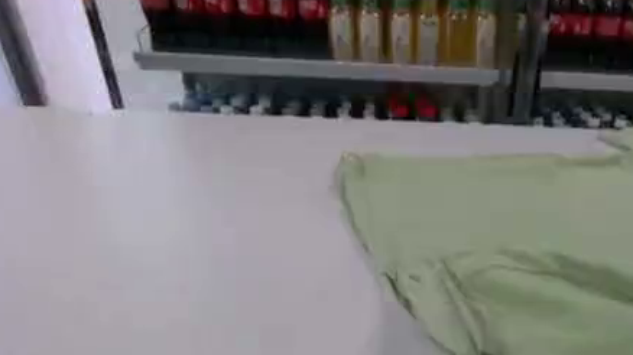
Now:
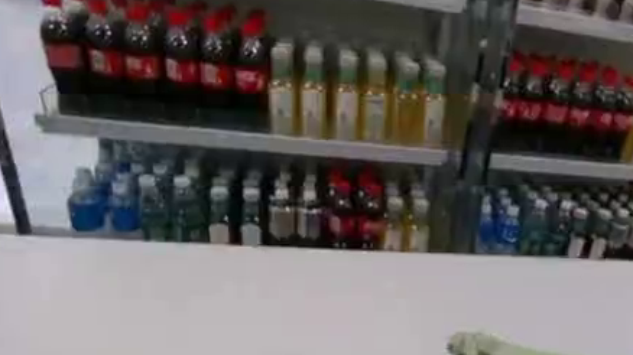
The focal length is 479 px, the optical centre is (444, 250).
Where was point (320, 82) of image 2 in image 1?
[375, 8]
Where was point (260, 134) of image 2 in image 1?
[323, 62]
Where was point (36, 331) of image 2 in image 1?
[167, 160]
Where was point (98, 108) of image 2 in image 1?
[184, 45]
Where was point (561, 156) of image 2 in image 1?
[614, 72]
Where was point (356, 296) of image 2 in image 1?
[410, 147]
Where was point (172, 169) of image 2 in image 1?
[247, 101]
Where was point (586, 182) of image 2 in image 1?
out of view
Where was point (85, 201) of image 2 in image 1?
hidden
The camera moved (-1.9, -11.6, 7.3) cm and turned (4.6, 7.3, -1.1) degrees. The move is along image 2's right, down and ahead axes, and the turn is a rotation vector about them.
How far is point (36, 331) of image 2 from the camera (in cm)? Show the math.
Same point in image 1: (167, 160)
Lens distortion: small
With the camera's turn undone = (167, 160) rotated by (-4.6, -7.3, 1.1) degrees = (85, 187)
Parallax in y = 187 - 331 = -144 px
Pixels from centre = 187 - 250 = -63 px
Depth = (focal length * move down - pixels from centre * move ahead) / parallax = (479 * (-11.6) - (-63) * 7.3) / (-144) = (-5556.4 - (-459.9)) / (-144) = -5096.5 / (-144) = 35.4 cm
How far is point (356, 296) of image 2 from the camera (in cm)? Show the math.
Same point in image 1: (410, 147)
Lens distortion: small
With the camera's turn undone = (410, 147) rotated by (-4.6, -7.3, 1.1) degrees = (350, 184)
Parallax in y = 184 - 296 = -112 px
Pixels from centre = 184 - 250 = -66 px
Depth = (focal length * move down - pixels from centre * move ahead) / parallax = (479 * (-11.6) - (-66) * 7.3) / (-112) = (-5556.4 - (-481.8)) / (-112) = -5074.6 / (-112) = 45.3 cm
